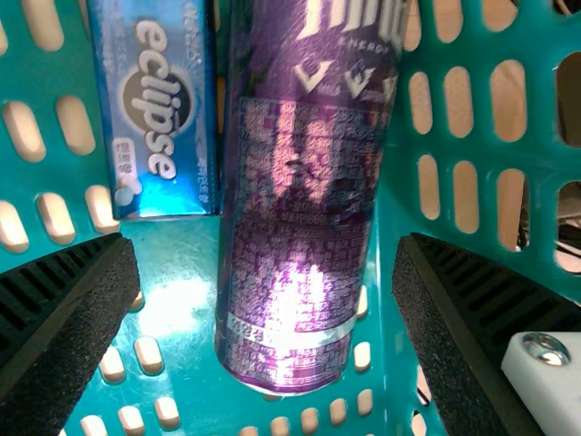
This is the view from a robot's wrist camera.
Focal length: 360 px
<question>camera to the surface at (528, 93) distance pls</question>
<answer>9.5 cm</answer>
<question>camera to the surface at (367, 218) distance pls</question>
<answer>12.0 cm</answer>
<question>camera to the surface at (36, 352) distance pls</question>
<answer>6.8 cm</answer>
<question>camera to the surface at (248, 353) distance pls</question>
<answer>12.5 cm</answer>
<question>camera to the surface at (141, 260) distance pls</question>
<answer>15.8 cm</answer>
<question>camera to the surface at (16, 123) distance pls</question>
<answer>13.2 cm</answer>
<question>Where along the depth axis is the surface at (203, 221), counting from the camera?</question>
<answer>16.0 cm</answer>
